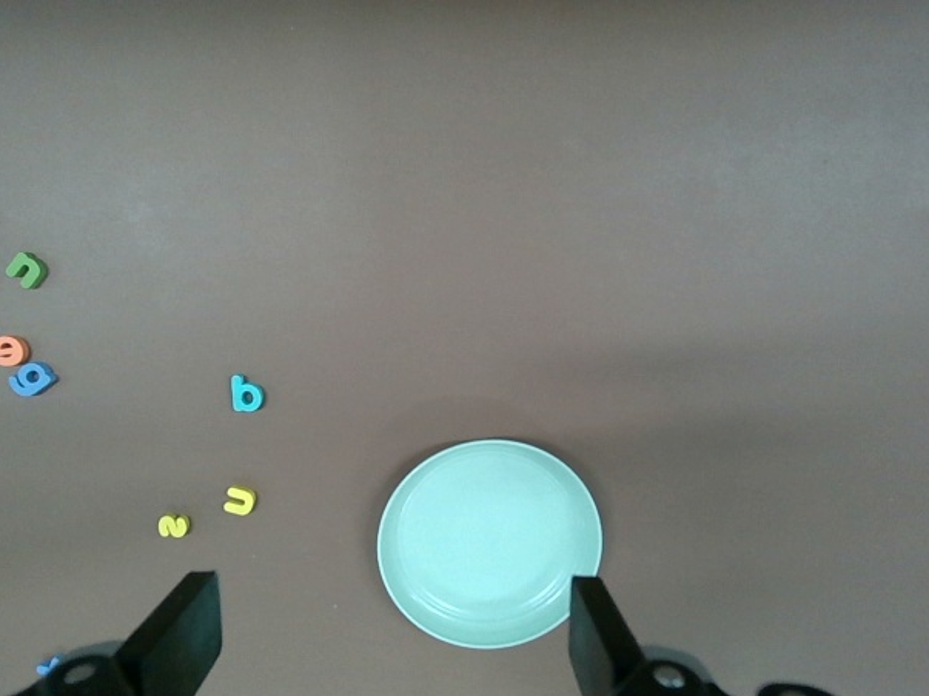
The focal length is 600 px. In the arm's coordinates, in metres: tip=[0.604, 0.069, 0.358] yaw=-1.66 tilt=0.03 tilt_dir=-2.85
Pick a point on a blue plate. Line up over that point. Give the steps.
Blue plate: at (492, 524)
Going straight down, the gripper lands at: (418, 380)
Gap right in the picture ≈ 0.065 m
Gap up in the picture ≈ -0.135 m
Picture right, in the arm's axes = (cos(yaw), sin(yaw)) = (cos(-1.66), sin(-1.66)) = (-0.089, -0.996)
Picture up, in the arm's axes = (-sin(yaw), cos(yaw)) = (0.996, -0.089)
Move = gap right × picture right + gap up × picture up = 0.065 × (-0.089, -0.996) + (-0.135) × (0.996, -0.089) = (-0.140, -0.053) m
Goal = tip + move = (0.604, 0.069) + (-0.140, -0.053) = (0.464, 0.016) m
Length of the move = √((-0.140)² + (-0.053)²) = 0.150 m
Lined up before the move (within 0.02 m)? 0.150 ≥ 0.02, so no
